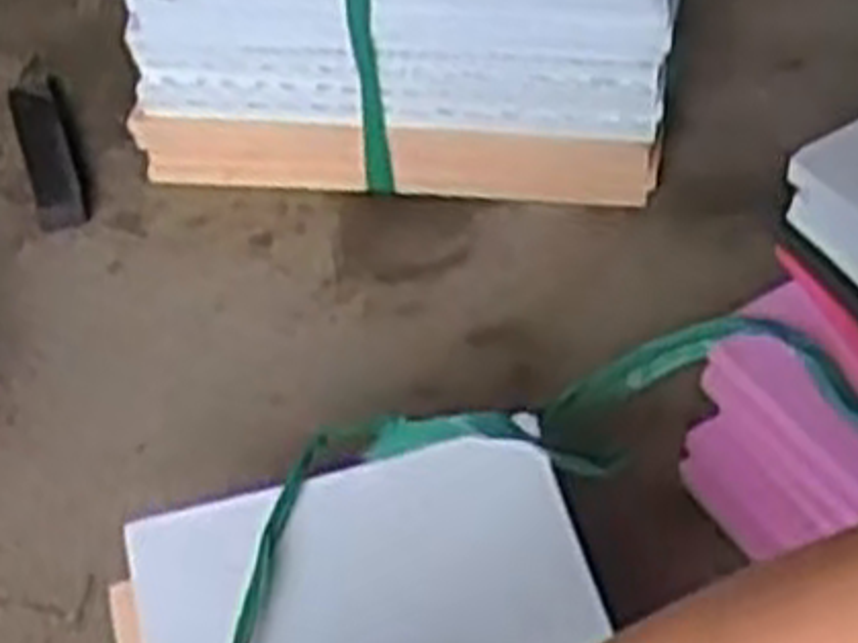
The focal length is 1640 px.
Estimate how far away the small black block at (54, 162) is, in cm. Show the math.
Endpoints: (31, 81), (71, 227)
True size ≈ 8.8 cm
Apparent size = sqrt((71 - 31)^2 + (227 - 81)^2) = 151 px
Distance = focal length * true size / apparent size = 1640 * 8.8 / 151 = 95.6 cm
